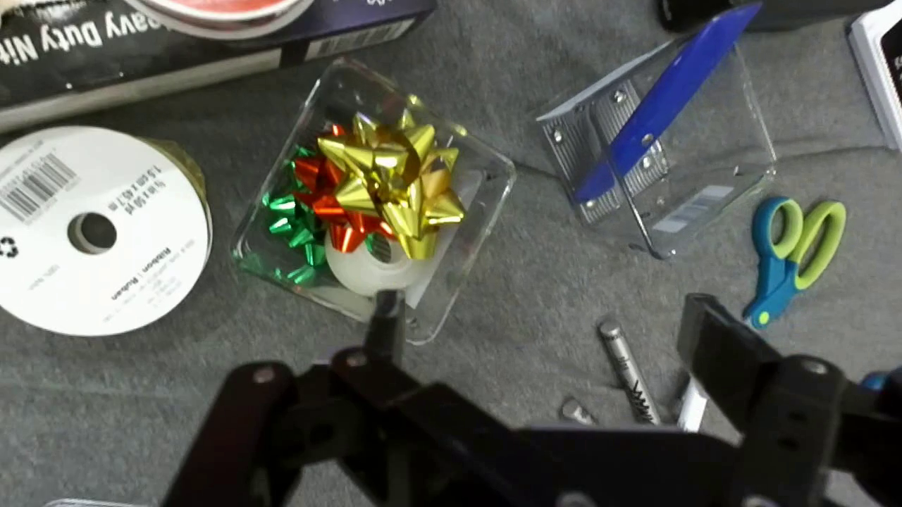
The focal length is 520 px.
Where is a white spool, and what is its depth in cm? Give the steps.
Location: (368, 275)
Endpoints: (330, 266), (428, 271)
Apparent size = √((428 − 330)² + (271 − 266)²) = 98 px
Real size ≈ 5.1 cm
Depth = focal length × real size ÷ apparent size = 520 × 5.1 ÷ 98 = 27.1 cm
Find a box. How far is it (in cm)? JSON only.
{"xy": [92, 57], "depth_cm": 20.4}
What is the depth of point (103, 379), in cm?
27.0
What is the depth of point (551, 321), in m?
0.353
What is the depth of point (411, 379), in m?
0.106
